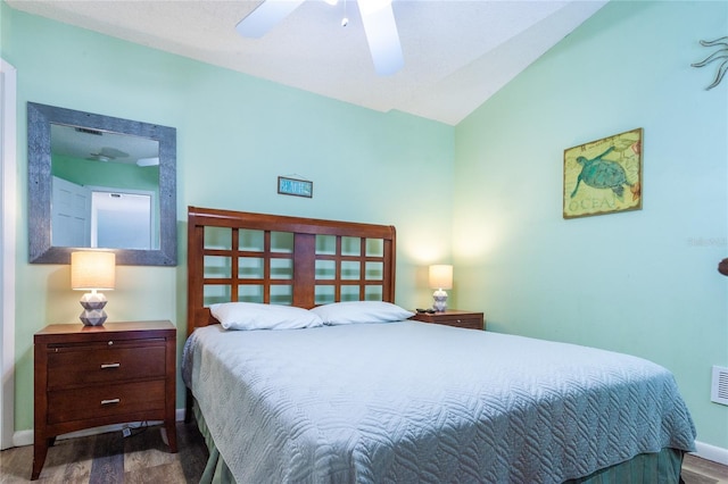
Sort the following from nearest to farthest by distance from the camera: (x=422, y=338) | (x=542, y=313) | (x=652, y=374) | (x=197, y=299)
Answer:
(x=652, y=374), (x=422, y=338), (x=197, y=299), (x=542, y=313)

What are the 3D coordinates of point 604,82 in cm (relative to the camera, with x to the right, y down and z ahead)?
(167, -111, 263)

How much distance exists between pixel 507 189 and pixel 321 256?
173 cm

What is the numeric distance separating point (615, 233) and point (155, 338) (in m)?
2.90

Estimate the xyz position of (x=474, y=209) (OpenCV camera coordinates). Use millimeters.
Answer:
(1064, -311, 3643)

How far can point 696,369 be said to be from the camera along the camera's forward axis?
2.14 meters

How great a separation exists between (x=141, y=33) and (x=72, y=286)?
1.59 metres

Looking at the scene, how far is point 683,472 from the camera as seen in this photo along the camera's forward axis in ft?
6.29

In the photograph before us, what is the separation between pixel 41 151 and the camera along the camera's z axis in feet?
7.16

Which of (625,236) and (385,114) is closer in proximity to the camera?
(625,236)

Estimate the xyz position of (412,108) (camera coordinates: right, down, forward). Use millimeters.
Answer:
(452, -1251, 3553)

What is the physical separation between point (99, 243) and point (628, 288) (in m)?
3.33

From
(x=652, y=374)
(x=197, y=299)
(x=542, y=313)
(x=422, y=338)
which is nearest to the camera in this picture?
(x=652, y=374)

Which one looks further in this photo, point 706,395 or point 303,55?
point 303,55

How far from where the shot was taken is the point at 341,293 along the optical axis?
3.19 meters

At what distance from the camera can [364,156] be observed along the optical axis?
337 centimetres

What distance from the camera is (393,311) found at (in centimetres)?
280

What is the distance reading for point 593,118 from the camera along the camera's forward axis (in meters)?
2.69

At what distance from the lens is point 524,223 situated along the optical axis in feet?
10.4

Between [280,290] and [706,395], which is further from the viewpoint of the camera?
[280,290]

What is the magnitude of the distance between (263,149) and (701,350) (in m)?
3.06

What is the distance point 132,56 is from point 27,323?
5.68 feet

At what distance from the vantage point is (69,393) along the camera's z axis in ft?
6.11
